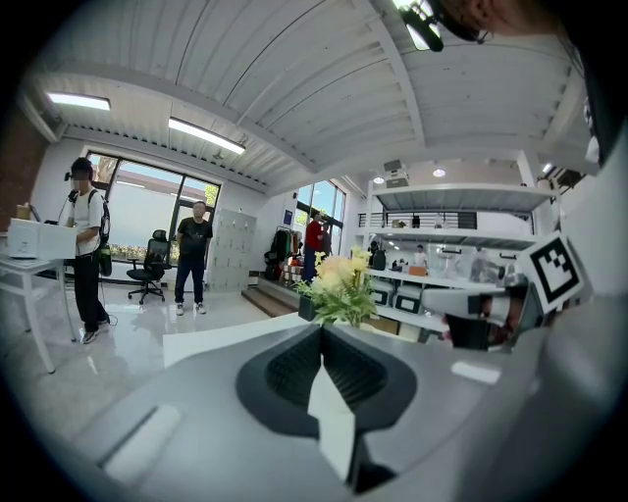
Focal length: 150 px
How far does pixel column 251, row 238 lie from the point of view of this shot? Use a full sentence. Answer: Pixel column 251, row 238 sits 3.28 meters from the camera.
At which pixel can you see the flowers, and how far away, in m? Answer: column 338, row 285, 0.29 meters
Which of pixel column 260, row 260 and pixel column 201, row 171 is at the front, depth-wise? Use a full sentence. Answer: Comparing how far pixel column 260, row 260 and pixel column 201, row 171 are from the camera, the nearer is pixel column 201, row 171.
